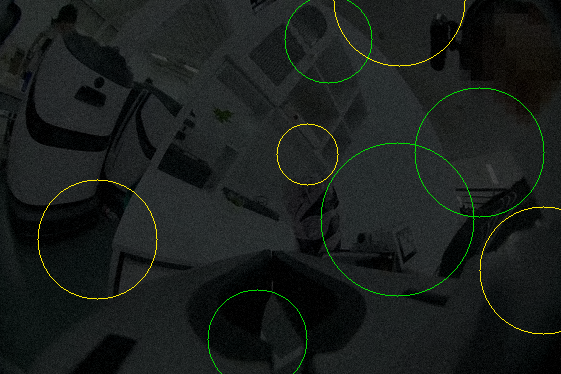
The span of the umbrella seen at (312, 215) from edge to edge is 2.6 inches.
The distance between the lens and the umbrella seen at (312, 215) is 7.2 inches.
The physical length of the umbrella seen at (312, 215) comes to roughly 4.2 inches.
